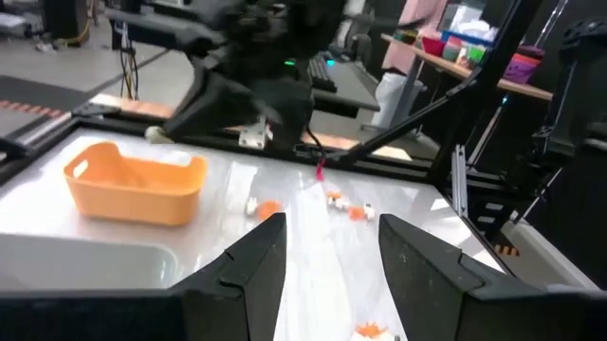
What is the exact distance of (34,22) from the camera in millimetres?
3292

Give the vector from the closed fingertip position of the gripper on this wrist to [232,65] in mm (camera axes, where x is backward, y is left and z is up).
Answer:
(-166, 76, 116)

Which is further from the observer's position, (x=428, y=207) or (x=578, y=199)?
(x=578, y=199)

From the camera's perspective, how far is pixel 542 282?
72.80 inches

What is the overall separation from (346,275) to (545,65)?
253.6 cm

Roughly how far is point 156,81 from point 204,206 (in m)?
3.130

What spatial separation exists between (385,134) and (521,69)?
6.441 ft

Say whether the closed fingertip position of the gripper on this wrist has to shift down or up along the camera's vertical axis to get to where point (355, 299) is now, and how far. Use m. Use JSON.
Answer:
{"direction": "down", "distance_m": 0.131}

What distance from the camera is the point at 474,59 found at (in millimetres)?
2033

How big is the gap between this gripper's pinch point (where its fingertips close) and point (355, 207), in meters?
0.430

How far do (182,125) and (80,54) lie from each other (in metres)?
3.998

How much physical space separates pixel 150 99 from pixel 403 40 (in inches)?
94.32

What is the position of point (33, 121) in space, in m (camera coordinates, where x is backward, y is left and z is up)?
(-2.025, 1.815, 0.344)

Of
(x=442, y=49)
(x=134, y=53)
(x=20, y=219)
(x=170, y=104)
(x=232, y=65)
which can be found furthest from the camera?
(x=170, y=104)

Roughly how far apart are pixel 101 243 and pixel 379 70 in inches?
171.92

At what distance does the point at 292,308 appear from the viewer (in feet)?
1.095

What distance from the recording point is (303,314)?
1.083ft

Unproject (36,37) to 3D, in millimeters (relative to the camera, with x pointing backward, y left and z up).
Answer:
(-3317, 2938, 1483)

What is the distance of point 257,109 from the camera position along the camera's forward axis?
29.0cm

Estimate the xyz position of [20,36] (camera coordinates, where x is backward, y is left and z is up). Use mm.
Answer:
(-3184, 2983, 1431)

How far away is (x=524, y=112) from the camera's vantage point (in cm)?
237.8

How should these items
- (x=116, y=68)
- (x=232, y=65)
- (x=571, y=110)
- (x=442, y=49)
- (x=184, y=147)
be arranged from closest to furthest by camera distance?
1. (x=232, y=65)
2. (x=184, y=147)
3. (x=571, y=110)
4. (x=442, y=49)
5. (x=116, y=68)

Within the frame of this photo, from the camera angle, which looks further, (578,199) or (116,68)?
(116,68)

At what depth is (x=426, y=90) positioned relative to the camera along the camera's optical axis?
331.7 centimetres

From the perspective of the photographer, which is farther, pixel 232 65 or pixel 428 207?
pixel 428 207

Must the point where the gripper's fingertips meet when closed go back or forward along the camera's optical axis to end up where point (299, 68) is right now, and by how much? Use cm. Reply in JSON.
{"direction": "forward", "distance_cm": 20.6}

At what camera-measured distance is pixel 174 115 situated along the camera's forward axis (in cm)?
29.2
